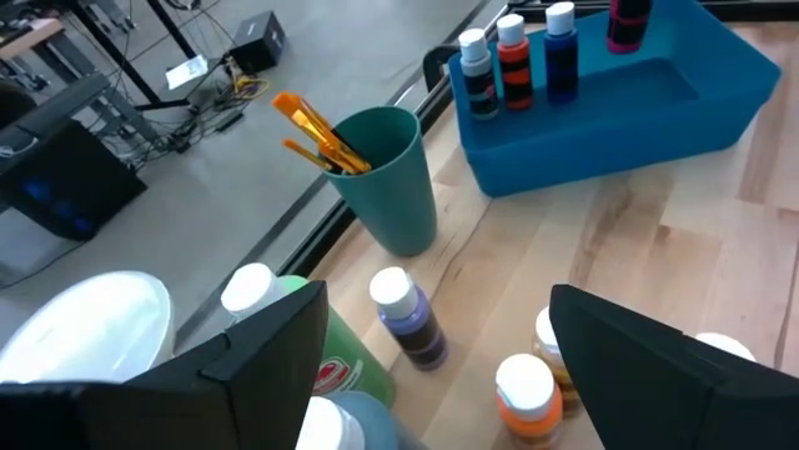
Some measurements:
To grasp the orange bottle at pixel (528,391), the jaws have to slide right.
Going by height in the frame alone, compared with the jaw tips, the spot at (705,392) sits lower.
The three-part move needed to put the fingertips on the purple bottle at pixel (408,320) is 1cm to the left, 9cm down and 13cm forward.
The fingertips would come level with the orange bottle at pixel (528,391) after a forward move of 5cm.
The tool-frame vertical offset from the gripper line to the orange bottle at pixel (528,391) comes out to 8cm down.
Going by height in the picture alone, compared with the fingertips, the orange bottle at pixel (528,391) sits lower.
